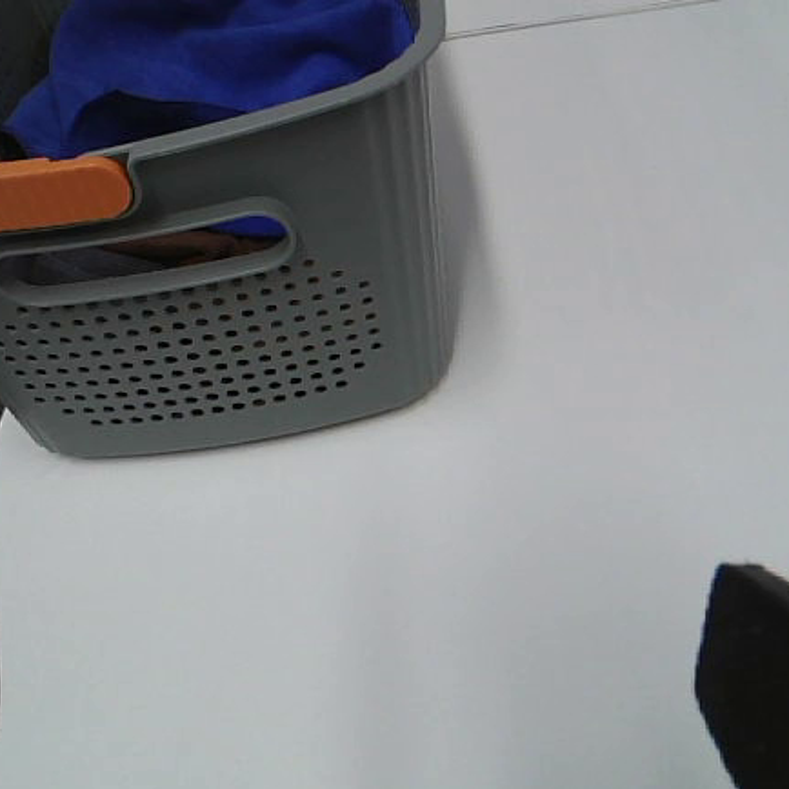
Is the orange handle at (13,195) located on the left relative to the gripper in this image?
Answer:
yes
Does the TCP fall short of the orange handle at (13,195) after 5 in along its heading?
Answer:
yes
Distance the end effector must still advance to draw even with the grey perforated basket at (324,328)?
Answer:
29.0 cm along the approach axis.
